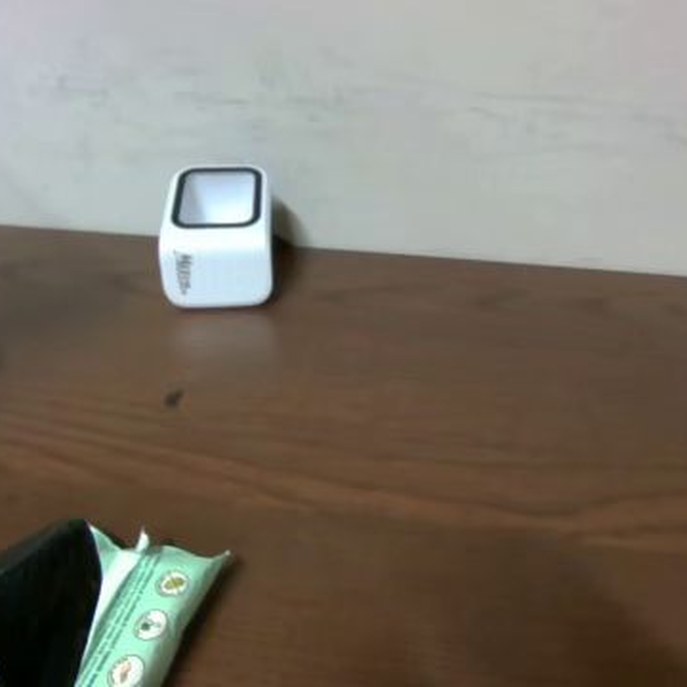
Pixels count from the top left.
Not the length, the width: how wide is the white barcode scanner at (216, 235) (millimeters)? 88
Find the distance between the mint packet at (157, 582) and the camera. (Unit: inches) 10
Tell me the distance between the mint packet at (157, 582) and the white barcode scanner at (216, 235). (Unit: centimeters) 30
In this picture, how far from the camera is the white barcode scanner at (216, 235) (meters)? 0.49
